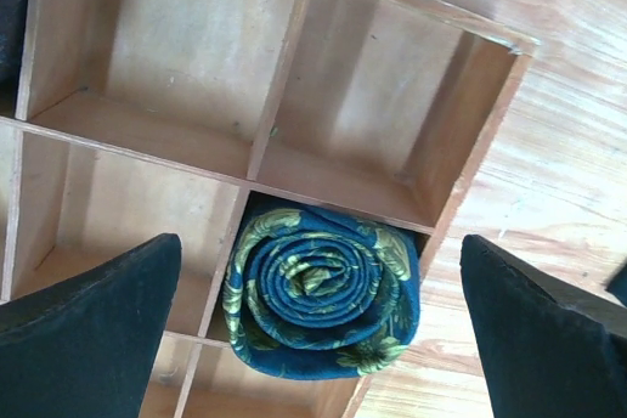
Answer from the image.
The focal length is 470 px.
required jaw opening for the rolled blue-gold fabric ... 8.3 centimeters.
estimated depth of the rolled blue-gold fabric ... 22.3 centimeters.
